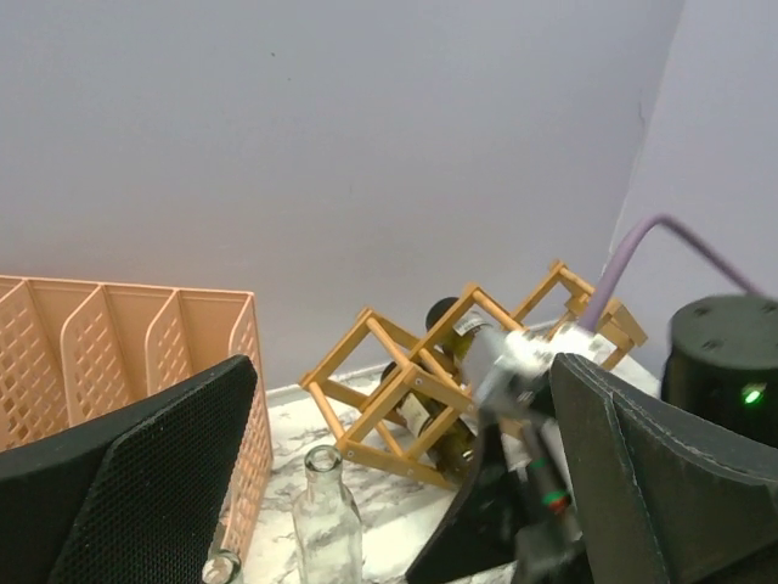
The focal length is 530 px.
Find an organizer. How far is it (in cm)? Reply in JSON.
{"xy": [38, 352], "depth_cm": 58.1}
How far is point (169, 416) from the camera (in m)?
0.100
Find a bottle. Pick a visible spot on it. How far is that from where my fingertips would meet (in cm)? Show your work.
Where the fingertips would meet: pixel (402, 365), depth ≈ 14.9 cm
Bottle: pixel (327, 520), depth ≈ 43.6 cm
Ahead = object depth − fingertip depth = 43.6 − 14.9 = 28.7 cm
Right of the fingertips ≈ -7.6 cm
Down from the fingertips ≈ 16.5 cm
Total distance = √(ahead² + right² + down²) = √(28.7² + (-7.6)² + 16.5²) = 34.0 cm
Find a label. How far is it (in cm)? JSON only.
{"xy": [413, 413], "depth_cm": 68.6}
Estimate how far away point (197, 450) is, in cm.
11.1
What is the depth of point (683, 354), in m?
0.222
